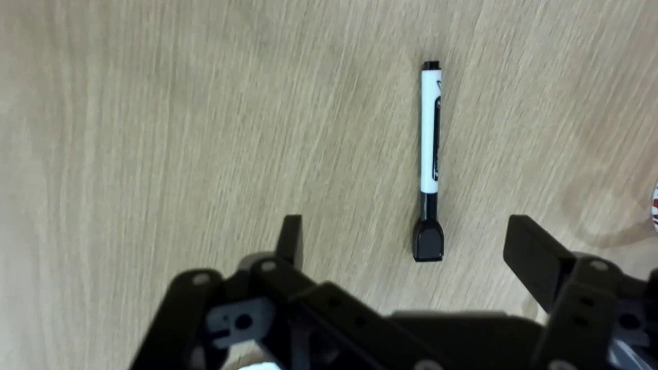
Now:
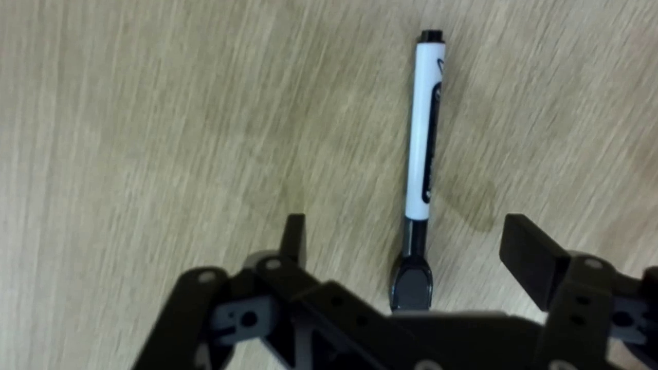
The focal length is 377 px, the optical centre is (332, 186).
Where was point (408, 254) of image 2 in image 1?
[425, 218]
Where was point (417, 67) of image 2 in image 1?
[423, 87]
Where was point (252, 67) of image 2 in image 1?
[306, 94]
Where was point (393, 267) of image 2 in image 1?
[414, 229]
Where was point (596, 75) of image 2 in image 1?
[548, 81]
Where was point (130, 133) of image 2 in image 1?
[221, 147]
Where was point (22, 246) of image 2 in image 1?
[143, 236]
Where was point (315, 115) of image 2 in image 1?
[353, 124]
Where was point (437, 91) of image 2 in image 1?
[438, 102]
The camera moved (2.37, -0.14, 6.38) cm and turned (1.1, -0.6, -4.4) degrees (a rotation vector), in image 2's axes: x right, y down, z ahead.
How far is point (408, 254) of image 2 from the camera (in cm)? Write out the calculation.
Same point in image 1: (425, 218)
Lens distortion: small
Without the rotation = (425, 218) rotated by (-1.1, 0.6, 4.4) degrees = (426, 233)
Parallax in y = 233 - 254 = -21 px
Pixels from centre = 233 - 186 = 47 px
Depth = (focal length * move down - pixels from centre * move ahead) / parallax = (377 * (-0.14) - 47 * 6.38) / (-21) = (-52.78 - 299.86) / (-21) = -352.64 / (-21) = 16.8 cm
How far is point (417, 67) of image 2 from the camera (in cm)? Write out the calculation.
Same point in image 1: (423, 87)
Lens distortion: small
Without the rotation = (423, 87) rotated by (-1.1, 0.6, 4.4) degrees = (434, 102)
Parallax in y = 102 - 67 = 35 px
Pixels from centre = 102 - 186 = -84 px
Depth = (focal length * move down - pixels from centre * move ahead) / parallax = (377 * (-0.14) - (-84) * 6.38) / 35 = (-52.78 - (-535.92)) / 35 = 483.14 / 35 = 13.8 cm
